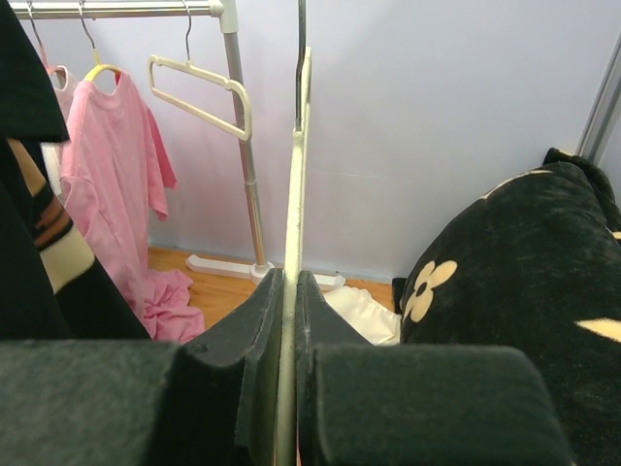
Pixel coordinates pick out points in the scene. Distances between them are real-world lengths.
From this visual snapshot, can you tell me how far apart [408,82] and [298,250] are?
0.61 meters

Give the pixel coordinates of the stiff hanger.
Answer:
[293,194]

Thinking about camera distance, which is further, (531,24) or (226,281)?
(226,281)

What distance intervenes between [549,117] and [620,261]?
0.34 meters

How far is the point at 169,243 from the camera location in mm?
1021

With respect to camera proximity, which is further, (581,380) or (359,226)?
(359,226)

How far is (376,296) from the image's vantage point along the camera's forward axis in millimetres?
809

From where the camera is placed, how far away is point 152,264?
0.92m

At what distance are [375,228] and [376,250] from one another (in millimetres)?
58

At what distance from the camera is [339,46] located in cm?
67.2

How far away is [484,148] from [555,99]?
0.423 feet

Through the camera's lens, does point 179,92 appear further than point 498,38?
Yes

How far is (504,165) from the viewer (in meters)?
0.69

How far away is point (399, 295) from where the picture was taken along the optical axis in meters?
0.79

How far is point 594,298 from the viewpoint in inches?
13.09

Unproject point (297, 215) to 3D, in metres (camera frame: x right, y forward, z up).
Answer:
(-0.005, 0.170, 0.007)

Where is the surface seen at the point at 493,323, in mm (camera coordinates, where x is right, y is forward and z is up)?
(177, 358, -89)

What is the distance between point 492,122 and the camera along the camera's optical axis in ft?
2.18
